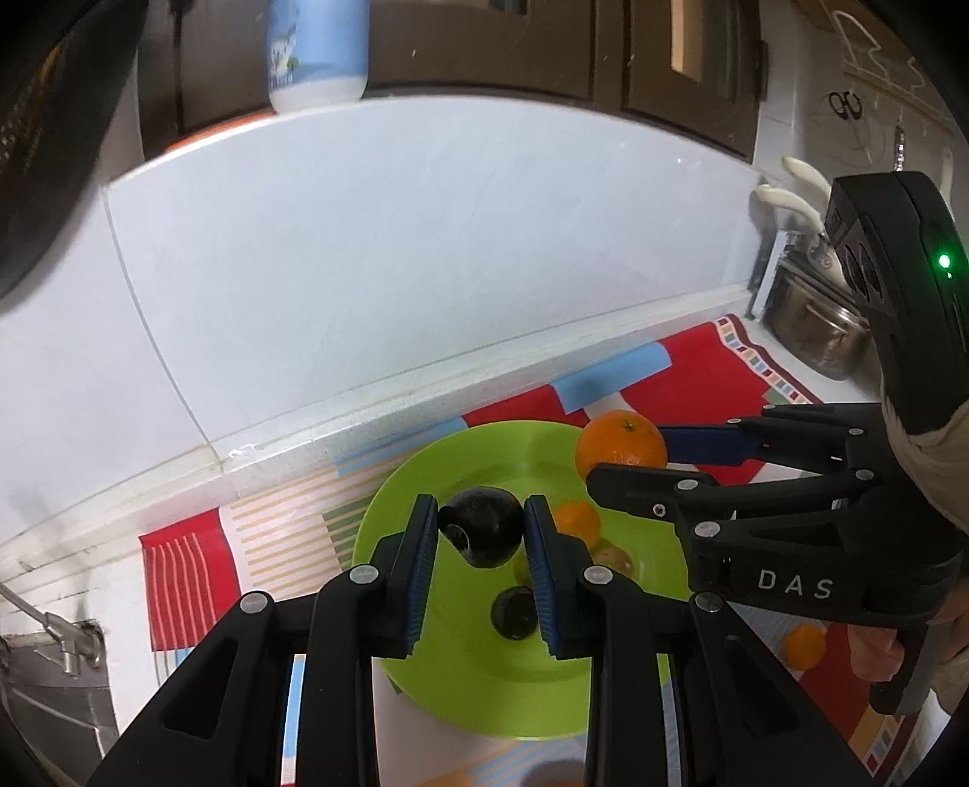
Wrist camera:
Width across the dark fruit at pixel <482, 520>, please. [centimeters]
I'd say 2.5 centimeters.

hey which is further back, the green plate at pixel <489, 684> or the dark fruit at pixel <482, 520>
the green plate

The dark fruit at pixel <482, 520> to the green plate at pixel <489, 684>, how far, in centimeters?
Around 11.7 centimeters, point to point.

